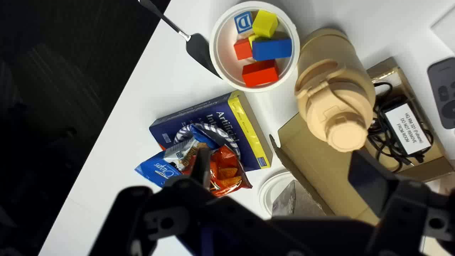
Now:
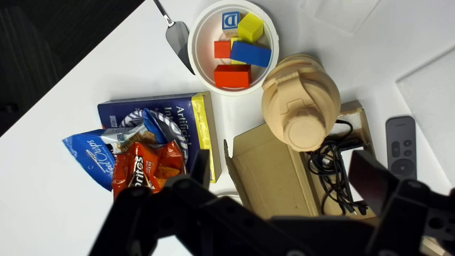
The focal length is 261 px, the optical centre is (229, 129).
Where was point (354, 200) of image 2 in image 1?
[407, 152]
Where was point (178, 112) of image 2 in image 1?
[220, 116]
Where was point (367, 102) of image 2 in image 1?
[402, 56]
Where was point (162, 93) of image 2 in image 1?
[199, 101]
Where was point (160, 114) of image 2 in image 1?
[205, 125]
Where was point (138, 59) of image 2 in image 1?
[169, 78]
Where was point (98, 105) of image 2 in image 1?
[149, 128]
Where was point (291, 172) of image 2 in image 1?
hidden
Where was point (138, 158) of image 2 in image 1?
hidden
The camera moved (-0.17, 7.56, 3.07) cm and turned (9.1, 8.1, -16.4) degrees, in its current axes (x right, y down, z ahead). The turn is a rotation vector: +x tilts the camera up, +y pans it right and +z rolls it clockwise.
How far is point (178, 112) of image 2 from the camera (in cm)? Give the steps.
In image 1: (220, 116)
Lens distortion: small
With the camera's turn undone = (220, 116) rotated by (-9.1, -8.1, 16.4) degrees = (181, 150)
Parallax in y = 150 - 112 = 38 px
Pixels from centre = 150 - 129 = 21 px
Depth = (focal length * move down - pixels from centre * move ahead) / parallax = (261 * 7.56 - 21 * 3.07) / 38 = (1973.16 - 64.47) / 38 = 1908.69 / 38 = 50.2 cm
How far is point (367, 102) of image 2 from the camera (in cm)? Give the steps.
In image 1: (402, 56)
Lens distortion: small
With the camera's turn undone = (402, 56) rotated by (-9.1, -8.1, 16.4) degrees = (358, 144)
Parallax in y = 144 - 102 = 42 px
Pixels from centre = 144 - 129 = 15 px
Depth = (focal length * move down - pixels from centre * move ahead) / parallax = (261 * 7.56 - 15 * 3.07) / 42 = (1973.16 - 46.05) / 42 = 1927.11 / 42 = 45.9 cm
